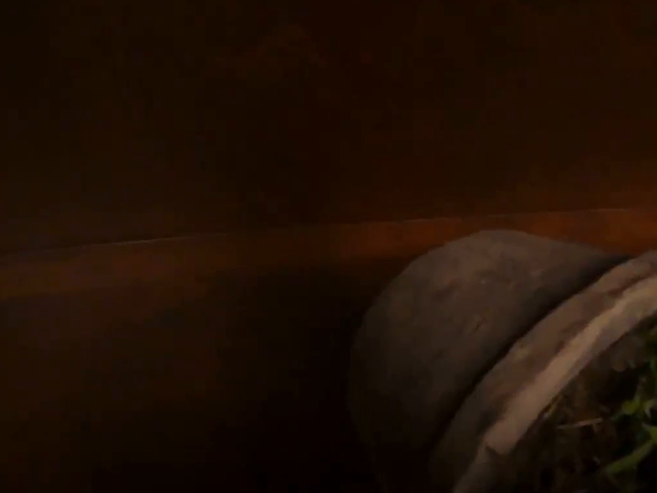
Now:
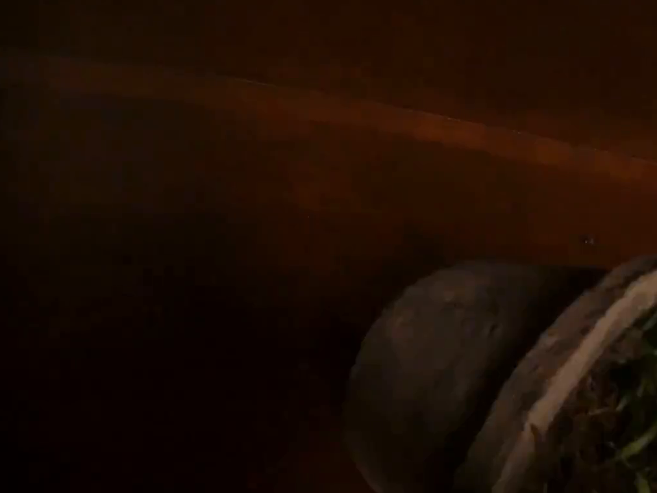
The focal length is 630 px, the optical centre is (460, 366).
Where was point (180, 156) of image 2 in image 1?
[33, 365]
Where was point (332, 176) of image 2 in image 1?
[239, 340]
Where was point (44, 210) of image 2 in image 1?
out of view
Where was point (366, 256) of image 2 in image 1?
[287, 448]
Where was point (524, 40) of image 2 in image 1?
[466, 101]
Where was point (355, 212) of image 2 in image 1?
[272, 385]
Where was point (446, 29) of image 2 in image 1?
[353, 114]
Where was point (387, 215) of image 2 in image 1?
[319, 378]
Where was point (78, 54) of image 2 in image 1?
out of view
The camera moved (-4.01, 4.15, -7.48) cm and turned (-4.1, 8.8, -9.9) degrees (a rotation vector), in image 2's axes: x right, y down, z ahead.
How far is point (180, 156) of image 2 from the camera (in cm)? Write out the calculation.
Same point in image 1: (33, 365)
Lens distortion: too large to triangulate
Depth by eye ≈ 22.0 cm
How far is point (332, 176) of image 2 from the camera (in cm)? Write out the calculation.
Same point in image 1: (239, 340)
Lens distortion: small
Without the rotation = (239, 340) rotated by (4.1, -8.8, 9.9) degrees = (134, 242)
Parallax in x = 134 - 332 = -198 px
Pixels from centre = 134 - 460 = -326 px
Depth = (focal length · move right - pixels from centre · move ahead) / parallax = (630 · (-4.01) - (-326) · (-7.48)) / (-198) = (-2526.3 - 2438.48) / (-198) = -4964.78 / (-198) = 25.1 cm
